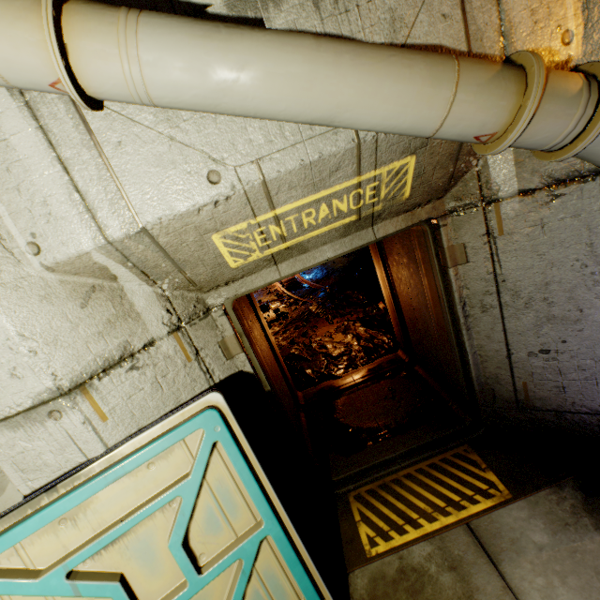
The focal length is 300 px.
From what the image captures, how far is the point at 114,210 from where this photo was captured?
1714 millimetres

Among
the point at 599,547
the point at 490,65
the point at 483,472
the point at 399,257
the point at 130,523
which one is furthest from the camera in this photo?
the point at 399,257

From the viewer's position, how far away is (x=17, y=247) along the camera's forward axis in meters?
1.70

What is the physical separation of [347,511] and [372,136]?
11.0 ft

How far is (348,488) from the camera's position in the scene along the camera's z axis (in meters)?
3.23

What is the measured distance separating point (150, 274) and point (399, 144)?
1.86 metres

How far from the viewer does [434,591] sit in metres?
2.30

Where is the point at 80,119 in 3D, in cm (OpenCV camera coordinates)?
(-115, -95, 158)

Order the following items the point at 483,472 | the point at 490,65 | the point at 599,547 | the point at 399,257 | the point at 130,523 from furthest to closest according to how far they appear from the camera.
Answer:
1. the point at 399,257
2. the point at 483,472
3. the point at 599,547
4. the point at 130,523
5. the point at 490,65

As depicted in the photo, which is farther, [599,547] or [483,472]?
[483,472]

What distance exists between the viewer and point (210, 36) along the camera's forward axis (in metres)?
1.29

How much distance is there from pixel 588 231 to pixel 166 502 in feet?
11.1

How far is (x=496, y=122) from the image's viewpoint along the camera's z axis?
4.99 feet

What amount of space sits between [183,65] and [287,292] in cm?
879

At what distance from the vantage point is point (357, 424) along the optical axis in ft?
13.1

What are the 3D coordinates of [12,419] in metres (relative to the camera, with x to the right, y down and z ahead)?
(-1.76, 0.73, 1.84)

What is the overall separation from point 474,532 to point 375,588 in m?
0.95

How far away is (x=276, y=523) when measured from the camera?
202 cm

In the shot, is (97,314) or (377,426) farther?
(377,426)

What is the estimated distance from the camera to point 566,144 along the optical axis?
5.41ft

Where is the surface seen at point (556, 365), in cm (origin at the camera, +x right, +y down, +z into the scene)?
(228, 58, 266)

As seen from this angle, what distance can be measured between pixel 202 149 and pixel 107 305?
119 centimetres
